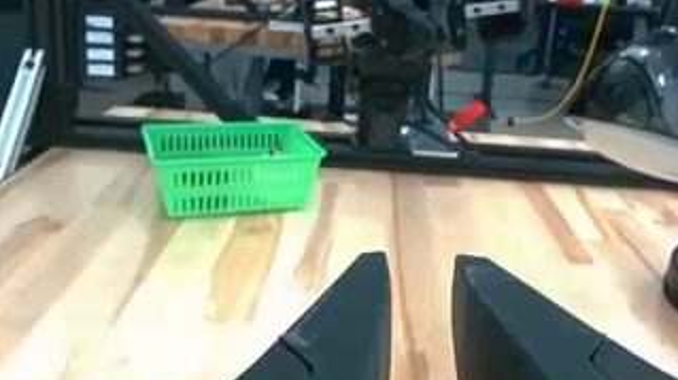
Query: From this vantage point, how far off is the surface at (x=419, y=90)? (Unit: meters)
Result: Relative to the camera, the surface at (x=419, y=90) sits at a depth of 0.756 m.
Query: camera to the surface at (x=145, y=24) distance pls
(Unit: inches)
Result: From the lens, the surface at (x=145, y=24) is about 29.5 in away.
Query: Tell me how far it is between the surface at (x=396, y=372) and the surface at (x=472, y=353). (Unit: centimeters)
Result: The surface at (x=472, y=353) lies at a distance from the surface at (x=396, y=372) of about 33.4 cm.
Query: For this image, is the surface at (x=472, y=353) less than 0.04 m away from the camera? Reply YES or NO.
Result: NO.
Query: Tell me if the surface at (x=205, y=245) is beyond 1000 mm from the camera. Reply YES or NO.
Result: NO.
